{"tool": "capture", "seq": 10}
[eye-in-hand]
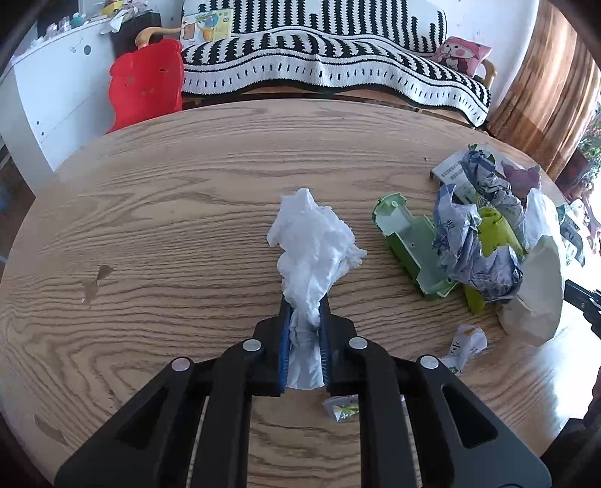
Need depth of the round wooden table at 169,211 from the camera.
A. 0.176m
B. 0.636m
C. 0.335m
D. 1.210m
A
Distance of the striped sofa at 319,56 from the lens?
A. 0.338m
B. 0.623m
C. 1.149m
B
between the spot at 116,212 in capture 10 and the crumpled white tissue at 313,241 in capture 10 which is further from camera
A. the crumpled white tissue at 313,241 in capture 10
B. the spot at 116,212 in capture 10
B
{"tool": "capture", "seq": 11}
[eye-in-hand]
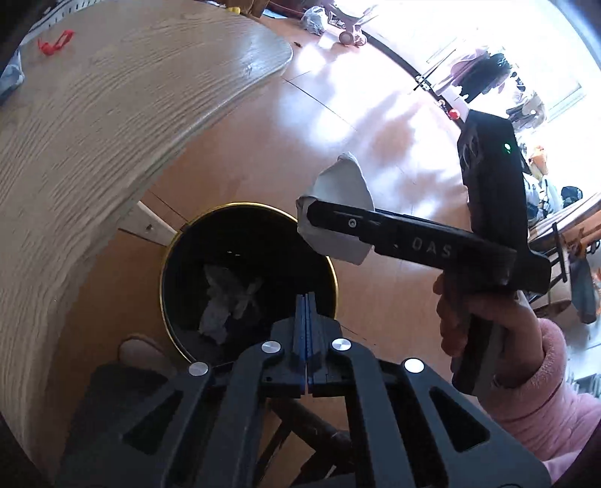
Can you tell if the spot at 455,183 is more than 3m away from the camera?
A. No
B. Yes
A
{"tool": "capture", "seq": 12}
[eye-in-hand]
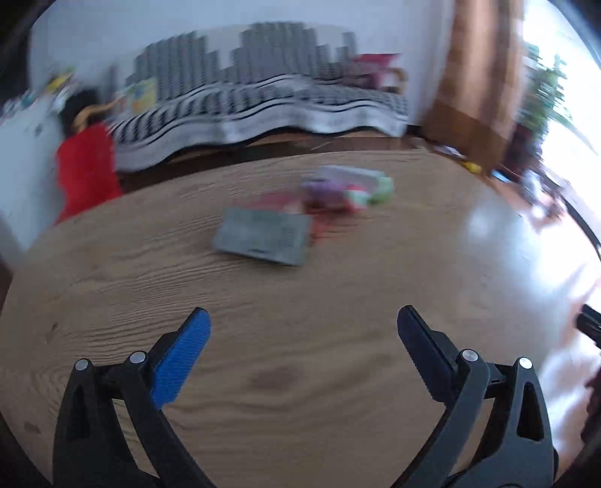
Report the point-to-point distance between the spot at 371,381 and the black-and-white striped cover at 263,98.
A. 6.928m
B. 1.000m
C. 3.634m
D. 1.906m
B
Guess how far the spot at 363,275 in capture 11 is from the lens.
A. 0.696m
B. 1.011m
A
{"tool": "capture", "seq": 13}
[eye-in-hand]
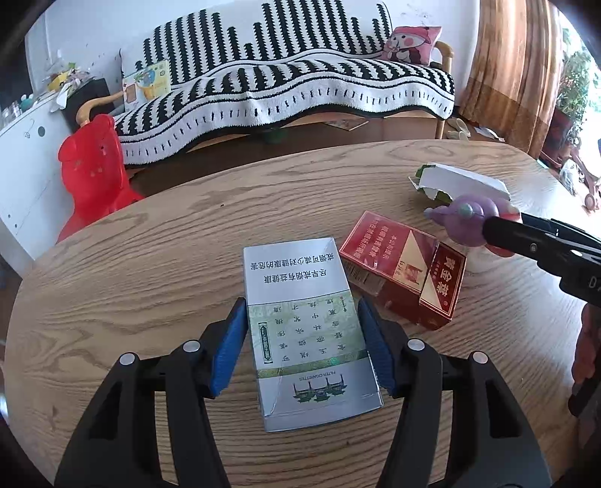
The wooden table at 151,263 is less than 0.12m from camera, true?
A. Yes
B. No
B
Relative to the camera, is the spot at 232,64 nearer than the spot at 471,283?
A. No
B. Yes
A
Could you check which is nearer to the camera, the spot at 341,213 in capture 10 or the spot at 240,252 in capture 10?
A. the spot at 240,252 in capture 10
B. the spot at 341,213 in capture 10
A
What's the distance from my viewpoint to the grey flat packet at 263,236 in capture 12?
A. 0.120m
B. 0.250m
B
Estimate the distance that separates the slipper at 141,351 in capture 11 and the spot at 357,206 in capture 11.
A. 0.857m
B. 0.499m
B
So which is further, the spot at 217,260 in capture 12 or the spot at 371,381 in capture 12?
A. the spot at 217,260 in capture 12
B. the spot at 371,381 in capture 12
A
